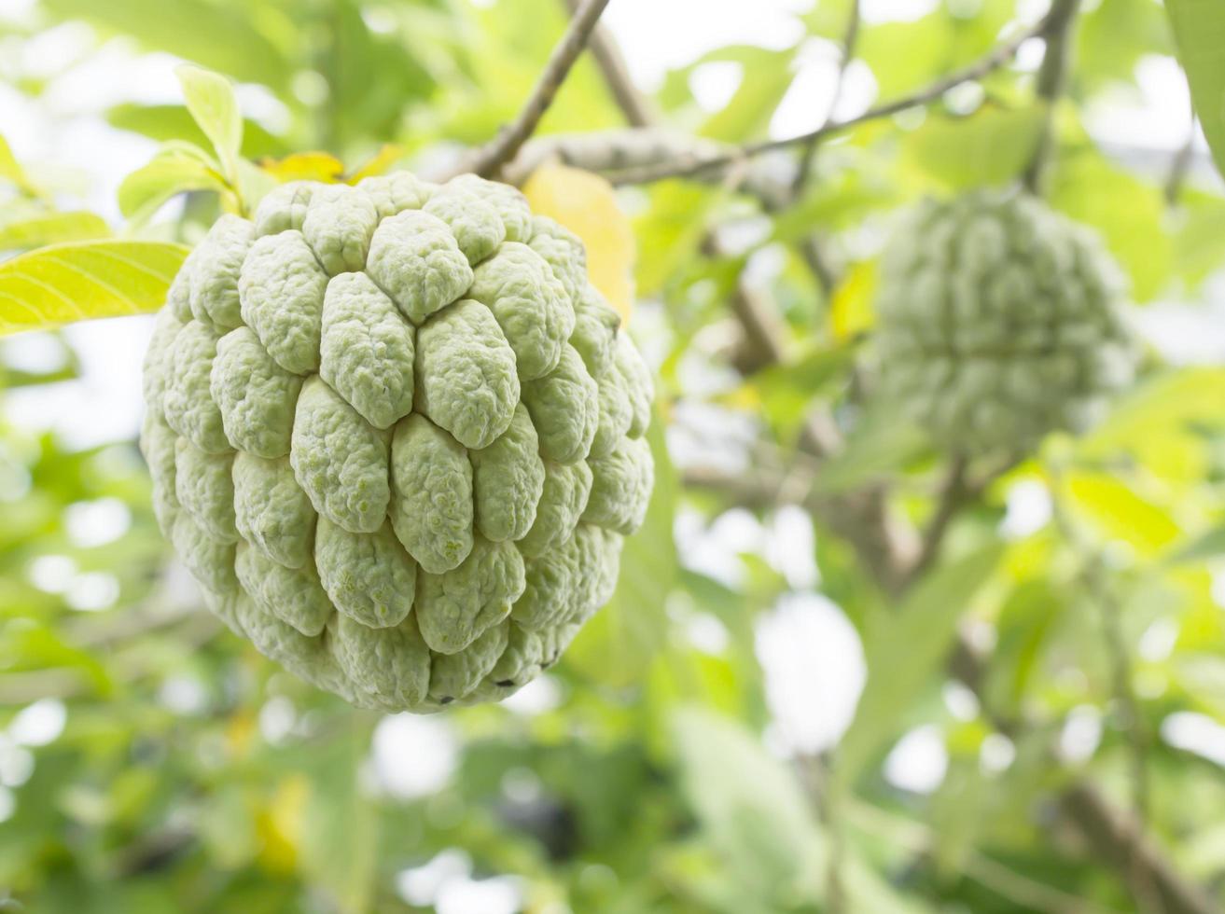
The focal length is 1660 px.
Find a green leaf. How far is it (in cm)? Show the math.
Position in the image: (634, 589)
Opposite edges: (607, 683), (661, 421)
Size in pixels = √((661 - 607)² + (683 - 421)²) = 268 px
Real size ≈ 6.5 cm
Distance from the camera = focal length × real size / size in pixels = 1660 × 6.5 / 268 = 40.3 cm
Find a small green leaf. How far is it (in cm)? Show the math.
Position in the image: (909, 653)
Opposite edges: (838, 776), (990, 546)
Size in pixels = √((990 - 838)² + (776 - 546)²) = 276 px
Real size ≈ 7.8 cm
Distance from the camera = focal length × real size / size in pixels = 1660 × 7.8 / 276 = 46.9 cm
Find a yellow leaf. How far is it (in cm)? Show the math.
Position in the image: (591, 226)
Opposite edges: (550, 164), (633, 311)
Size in pixels = √((633 - 550)² + (311 - 164)²) = 169 px
Real size ≈ 3.3 cm
Distance from the camera = focal length × real size / size in pixels = 1660 × 3.3 / 169 = 32.4 cm
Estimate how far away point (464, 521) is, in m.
0.273
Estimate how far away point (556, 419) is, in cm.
28.1
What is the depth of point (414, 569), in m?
0.280
